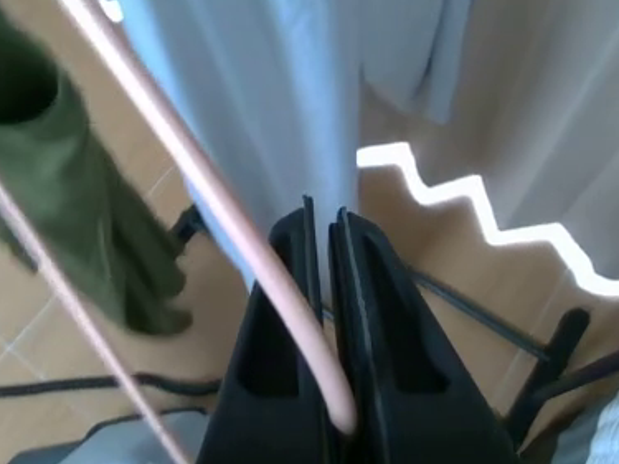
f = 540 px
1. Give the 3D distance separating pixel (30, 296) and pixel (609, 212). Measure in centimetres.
115.0 centimetres
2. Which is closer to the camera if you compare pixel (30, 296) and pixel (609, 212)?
Pixel (609, 212)
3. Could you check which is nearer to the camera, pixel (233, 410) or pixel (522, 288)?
Pixel (233, 410)
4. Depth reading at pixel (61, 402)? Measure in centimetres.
103.4 centimetres
